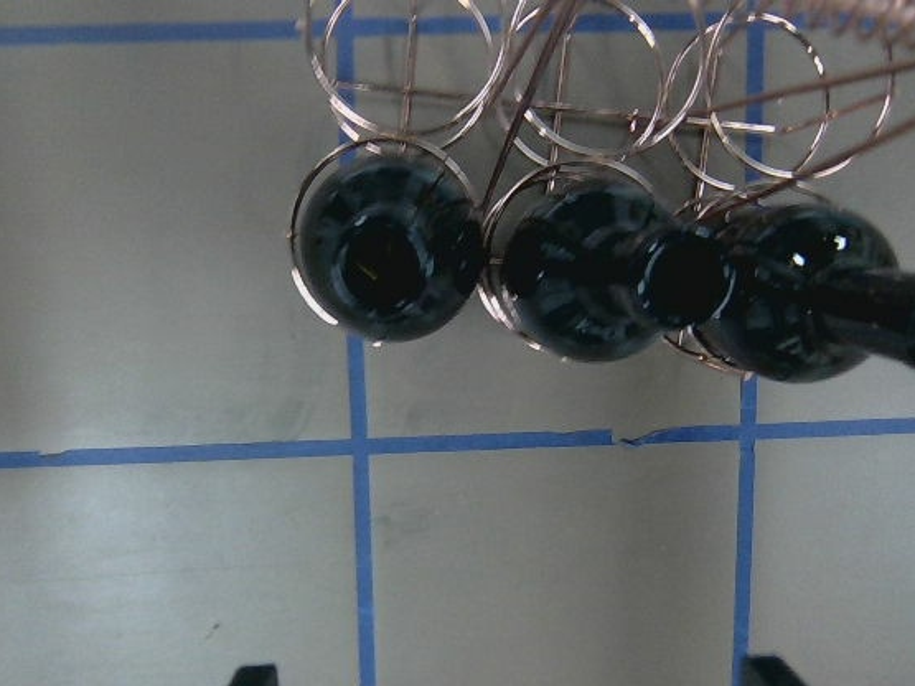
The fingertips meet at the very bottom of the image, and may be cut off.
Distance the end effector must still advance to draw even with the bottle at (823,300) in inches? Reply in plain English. 4 in ahead.
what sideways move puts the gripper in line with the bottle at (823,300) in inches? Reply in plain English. Around 5 in right.
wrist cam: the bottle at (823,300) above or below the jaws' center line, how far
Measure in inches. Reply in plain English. 3 in up in the wrist view.
